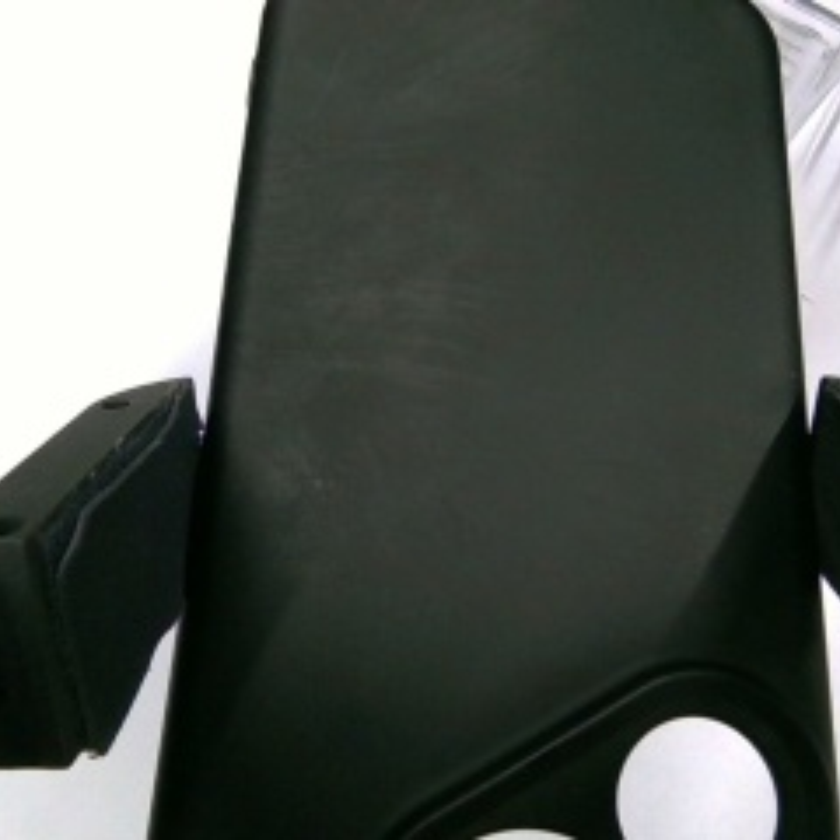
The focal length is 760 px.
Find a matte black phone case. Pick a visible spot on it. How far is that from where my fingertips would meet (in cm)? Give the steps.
Where the fingertips would meet: pixel (523, 463), depth ≈ 11.2 cm
Matte black phone case: pixel (502, 565), depth ≈ 8.4 cm
Forward = object depth - fingertip depth = 8.4 - 11.2 = -2.8 cm
Right of the fingertips ≈ -0.5 cm
Down from the fingertips ≈ 1.0 cm
Distance = √(forward² + right² + down²) = √((-2.8)² + (-0.5)² + 1.0²) = 3.0 cm
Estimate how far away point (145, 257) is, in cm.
26.4
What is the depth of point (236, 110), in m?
0.29
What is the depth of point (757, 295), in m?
0.09
